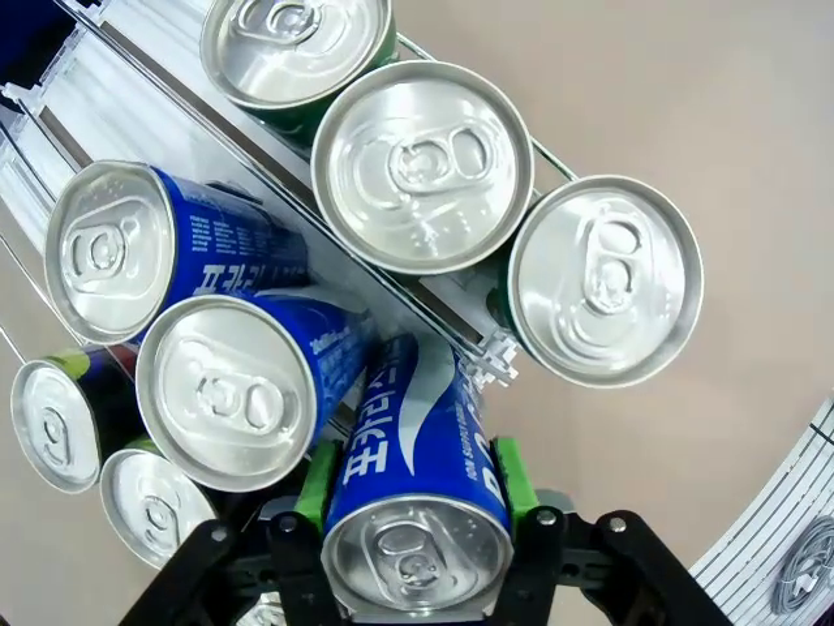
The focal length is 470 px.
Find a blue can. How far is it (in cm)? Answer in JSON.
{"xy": [413, 488], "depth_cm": 10.0}
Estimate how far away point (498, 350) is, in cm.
24.7
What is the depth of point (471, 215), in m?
0.11
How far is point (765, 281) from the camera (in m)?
0.25
